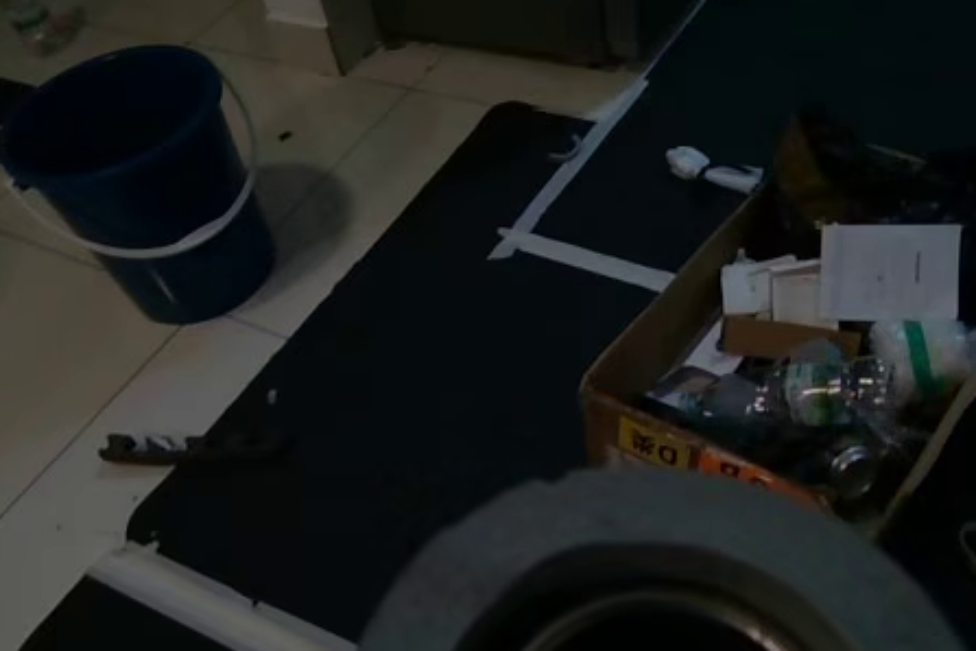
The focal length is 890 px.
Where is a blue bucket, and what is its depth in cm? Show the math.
Location: (134, 132)
Opposite edges: (94, 59), (173, 322)
Size in pixels = sqrt((173 - 94)^2 + (322 - 59)^2) = 275 px
Real size: about 32.2 cm
Distance from the camera = focal length * real size / size in pixels = 890 * 32.2 / 275 = 104.2 cm
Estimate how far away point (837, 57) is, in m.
1.209
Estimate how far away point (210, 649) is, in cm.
82.2
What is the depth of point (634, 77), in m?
1.259
